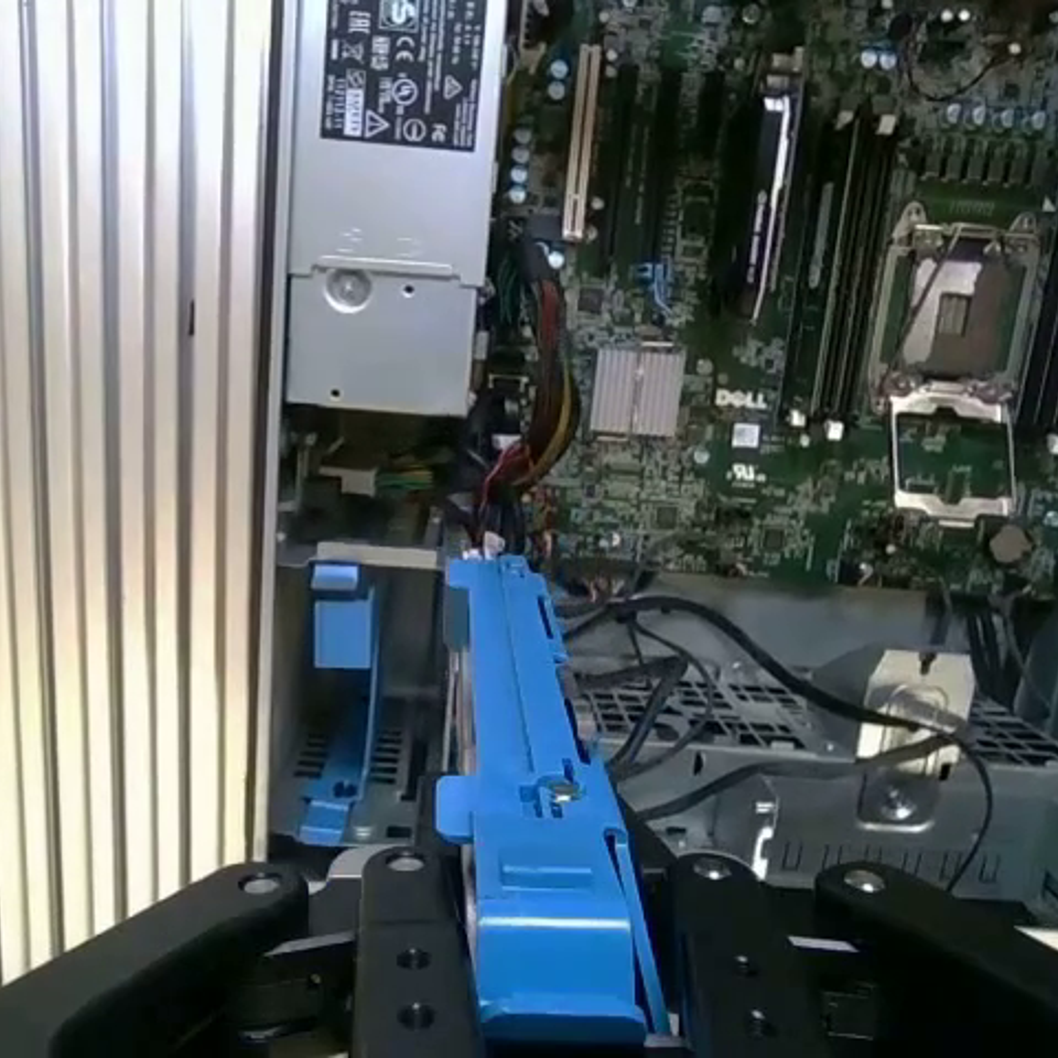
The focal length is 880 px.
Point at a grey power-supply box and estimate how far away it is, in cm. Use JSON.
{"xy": [386, 199], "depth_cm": 29.5}
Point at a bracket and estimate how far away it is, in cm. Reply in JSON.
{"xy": [527, 838], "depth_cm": 11.3}
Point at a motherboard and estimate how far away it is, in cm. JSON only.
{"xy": [803, 331], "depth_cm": 44.5}
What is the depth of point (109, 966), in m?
0.090
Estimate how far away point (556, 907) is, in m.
0.100
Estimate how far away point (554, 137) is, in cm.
42.5
